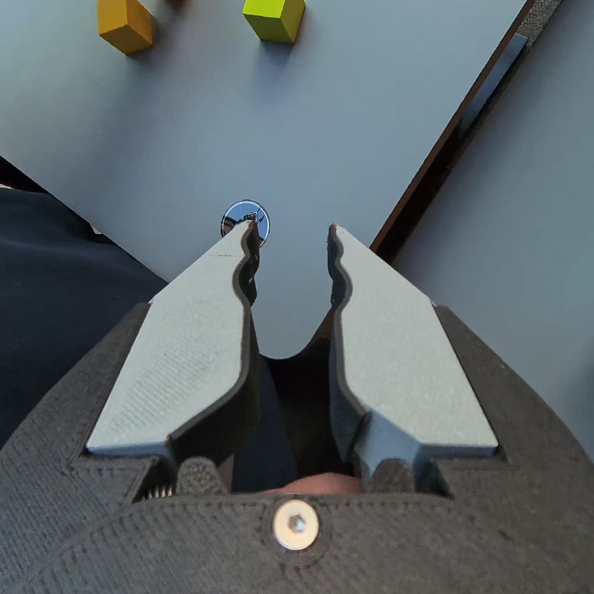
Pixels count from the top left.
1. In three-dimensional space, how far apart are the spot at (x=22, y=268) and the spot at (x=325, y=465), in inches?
8.9 in
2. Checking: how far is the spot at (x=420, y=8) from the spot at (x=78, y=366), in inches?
9.7 in
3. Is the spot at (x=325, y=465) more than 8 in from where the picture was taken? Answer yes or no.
yes
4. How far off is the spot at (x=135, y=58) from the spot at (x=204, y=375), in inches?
11.2 in
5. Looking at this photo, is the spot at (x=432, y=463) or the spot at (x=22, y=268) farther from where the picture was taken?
the spot at (x=22, y=268)
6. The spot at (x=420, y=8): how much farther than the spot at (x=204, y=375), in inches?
4.9 in
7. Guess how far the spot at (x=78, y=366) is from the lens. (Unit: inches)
3.1 in
